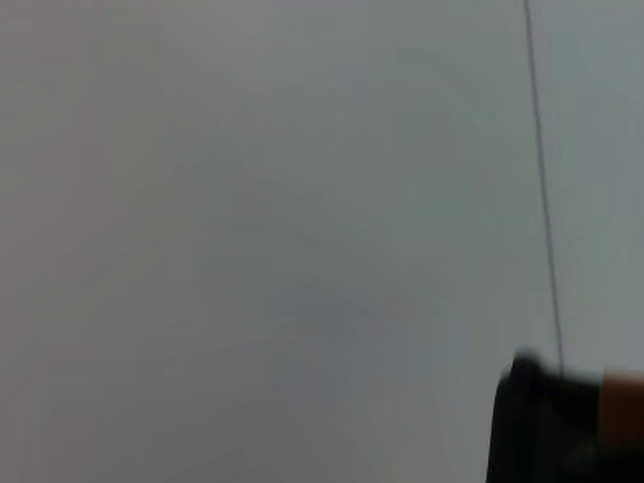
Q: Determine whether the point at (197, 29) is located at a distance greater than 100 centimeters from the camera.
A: No
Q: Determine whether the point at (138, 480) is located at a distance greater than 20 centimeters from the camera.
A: Yes
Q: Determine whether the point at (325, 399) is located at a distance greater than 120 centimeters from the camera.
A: No
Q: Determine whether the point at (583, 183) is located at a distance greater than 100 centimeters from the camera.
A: No
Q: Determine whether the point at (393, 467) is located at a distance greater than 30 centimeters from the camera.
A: Yes
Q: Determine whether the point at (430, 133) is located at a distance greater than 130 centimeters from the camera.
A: No
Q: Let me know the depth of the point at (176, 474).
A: 48 centimeters
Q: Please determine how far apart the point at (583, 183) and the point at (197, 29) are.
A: 31 centimeters
